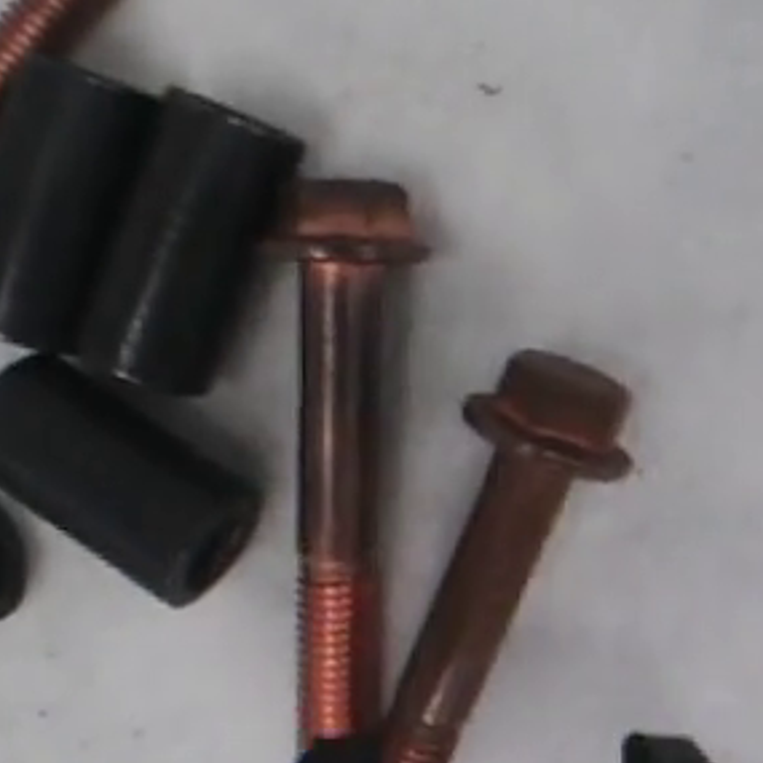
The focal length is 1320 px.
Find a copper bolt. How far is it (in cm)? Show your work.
Position in the image: (352, 226)
Edges: (347, 181), (372, 724)
Span in the image = √((372 − 347)² + (724 − 181)²) = 544 px
Actual span ≈ 6.7 cm
Distance from the camera = focal length × actual span / span in the image = 1320 × 6.7 / 544 = 16.3 cm
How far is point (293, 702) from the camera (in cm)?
17.3
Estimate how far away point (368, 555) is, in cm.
16.2
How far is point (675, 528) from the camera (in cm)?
15.9
